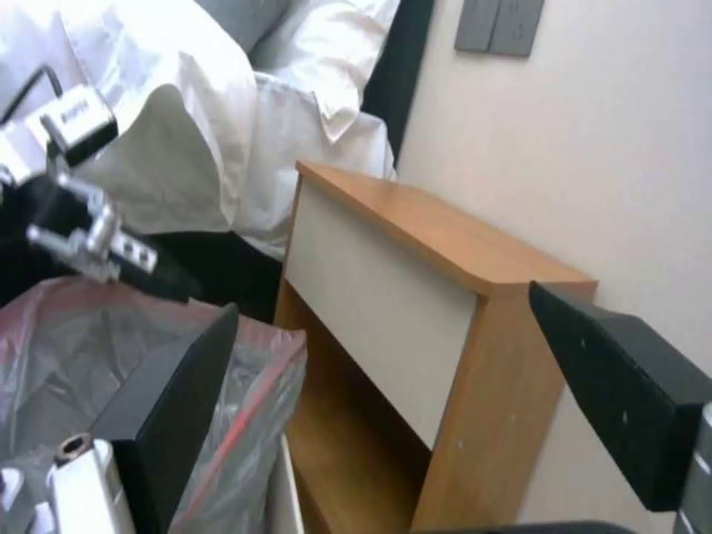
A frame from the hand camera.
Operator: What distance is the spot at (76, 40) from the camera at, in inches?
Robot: 16.7 in.
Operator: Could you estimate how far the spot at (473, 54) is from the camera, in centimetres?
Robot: 74.5 cm.
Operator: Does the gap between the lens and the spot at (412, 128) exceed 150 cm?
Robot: No.
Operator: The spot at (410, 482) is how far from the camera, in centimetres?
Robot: 65.8 cm.
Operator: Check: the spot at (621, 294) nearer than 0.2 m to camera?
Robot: No.
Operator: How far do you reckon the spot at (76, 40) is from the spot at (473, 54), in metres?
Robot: 0.673 m.
